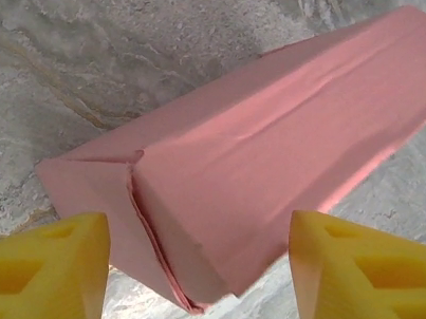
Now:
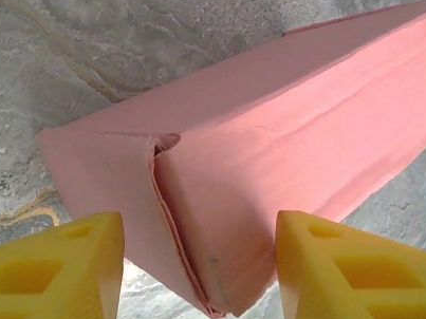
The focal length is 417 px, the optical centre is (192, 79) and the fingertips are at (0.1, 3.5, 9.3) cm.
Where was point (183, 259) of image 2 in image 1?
[159, 257]
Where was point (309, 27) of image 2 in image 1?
[282, 48]
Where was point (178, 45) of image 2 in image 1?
[157, 72]
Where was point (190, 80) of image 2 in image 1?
[171, 104]
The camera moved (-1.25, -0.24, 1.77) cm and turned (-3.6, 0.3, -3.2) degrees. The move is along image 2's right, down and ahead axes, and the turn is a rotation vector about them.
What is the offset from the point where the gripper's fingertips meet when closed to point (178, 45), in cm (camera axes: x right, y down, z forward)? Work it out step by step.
In image 1: (157, 72)
Lens distortion: small
Corrected for the turn = (157, 72) rotated by (3.6, -0.3, 3.2) degrees = (156, 44)
Disparity in x = 156 - 178 = -22 px
Pixels from centre = 156 - 192 = -36 px
Depth = (focal length × move right - pixels from centre × move ahead) / disparity = (417 × (-1.25) - (-36) × 1.77) / (-22) = (-521.25 - (-63.72)) / (-22) = -457.53 / (-22) = 20.8 cm
Right of the camera = (x - centre x) × depth / focal length = (178 - 192) × 20.8 / 417 = -0.7 cm
Down from the camera = (y - centre y) × depth / focal length = (45 - 79) × 20.8 / 417 = -1.7 cm
Offset = (right, down, depth) - fingertips = (-0.7, -1.7, 20.8) - (0.1, 3.5, 9.3) = (-0.8, -5.2, 11.5) cm
Would closing now pinch that exact spot? no
